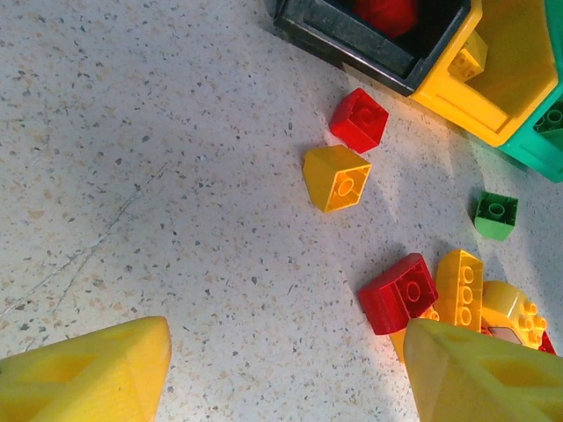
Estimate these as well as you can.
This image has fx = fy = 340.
Q: Suppose the green brick at (497,215) leans over sideways onto the small red brick at (360,119). Which side of the green brick at (497,215) should be propped, left or right, camera's view? Return JSON.
A: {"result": "left"}
Q: Would the left-right distance between the green brick at (497,215) and the small red brick at (360,119) start shrinking if the green brick at (497,215) rolled toward the left of the picture? Return JSON.
A: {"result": "yes"}
Q: A shout from the camera bounces off each object. Which of the green brick at (497,215) or the small yellow brick at (336,178) sends its echo back quicker? Return JSON.
A: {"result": "the small yellow brick"}
Q: Which of the tilted red brick at (398,293) or the small yellow brick at (336,178) has the larger y coordinate if y increases downward in the image? Return JSON.
A: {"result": "the tilted red brick"}
Q: Which side border of the image, right or left, has less space between it and the tilted red brick at (398,293)? Return JSON.
A: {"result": "right"}
Q: Which half of the picture (right or left) would you mask so that the tilted red brick at (398,293) disappears? Return JSON.
A: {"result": "right"}
